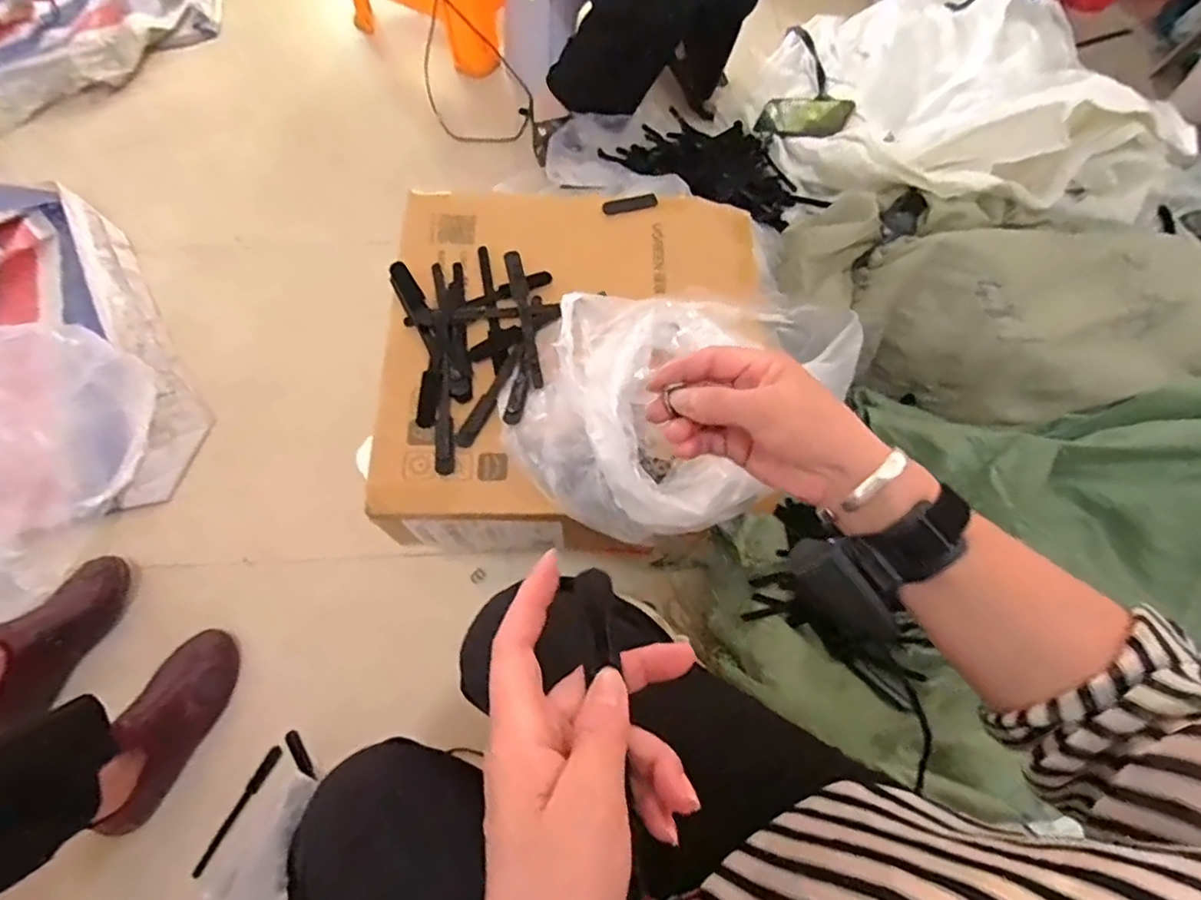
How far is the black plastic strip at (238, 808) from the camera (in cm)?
74.9
